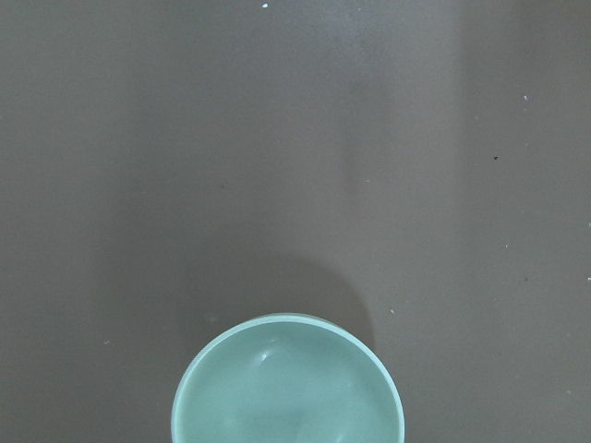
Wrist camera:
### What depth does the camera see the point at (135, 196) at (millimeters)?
293 millimetres

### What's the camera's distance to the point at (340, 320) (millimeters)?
297 millimetres

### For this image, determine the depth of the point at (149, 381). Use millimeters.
303 millimetres

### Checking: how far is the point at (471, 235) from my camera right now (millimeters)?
288 millimetres

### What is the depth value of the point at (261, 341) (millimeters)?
285 millimetres

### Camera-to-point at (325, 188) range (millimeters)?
289 millimetres

